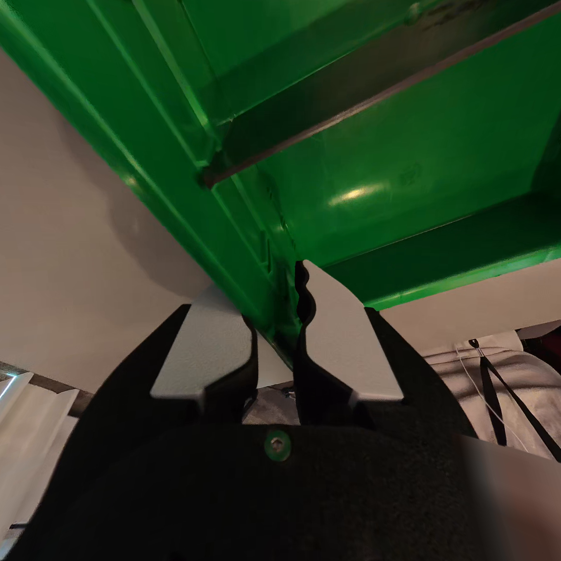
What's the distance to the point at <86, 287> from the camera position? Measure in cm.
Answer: Maybe 19.9 cm.
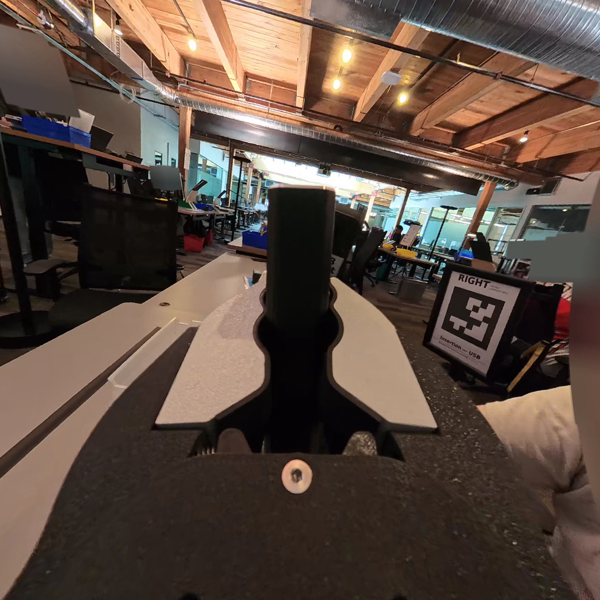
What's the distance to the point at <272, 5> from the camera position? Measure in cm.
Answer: Maybe 310.0 cm.
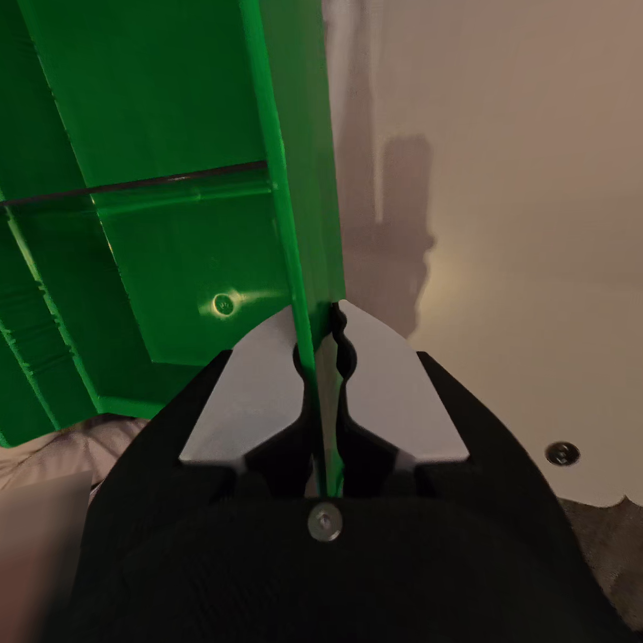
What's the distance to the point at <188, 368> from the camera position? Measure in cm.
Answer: Maybe 23.5 cm.
